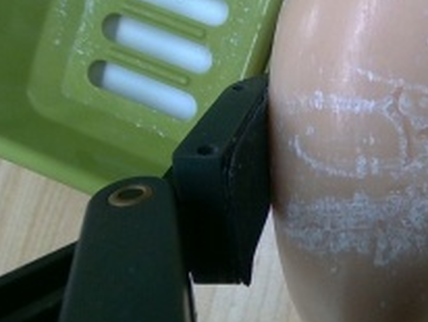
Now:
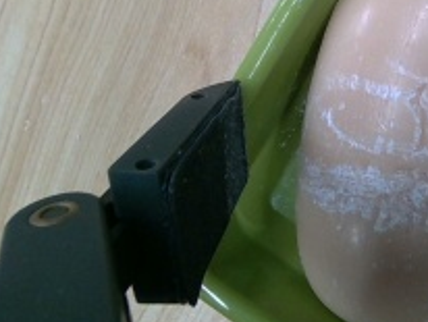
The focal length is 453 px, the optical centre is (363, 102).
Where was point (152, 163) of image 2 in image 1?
on the gripper
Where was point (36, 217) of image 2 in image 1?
on the gripper
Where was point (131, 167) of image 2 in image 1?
on the gripper
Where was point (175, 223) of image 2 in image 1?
on the gripper
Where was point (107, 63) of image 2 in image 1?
out of view
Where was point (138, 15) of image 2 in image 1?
out of view
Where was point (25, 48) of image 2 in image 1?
out of view
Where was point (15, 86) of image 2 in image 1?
out of view
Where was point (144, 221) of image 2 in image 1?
on the gripper
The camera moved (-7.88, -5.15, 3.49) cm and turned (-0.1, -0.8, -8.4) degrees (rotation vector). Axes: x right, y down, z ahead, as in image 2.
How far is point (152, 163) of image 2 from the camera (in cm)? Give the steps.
In image 1: it moves with the camera, so can't triangulate
Estimated depth: about 6.6 cm
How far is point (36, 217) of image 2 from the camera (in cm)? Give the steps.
In image 1: it moves with the camera, so can't triangulate
Estimated depth: about 6.4 cm
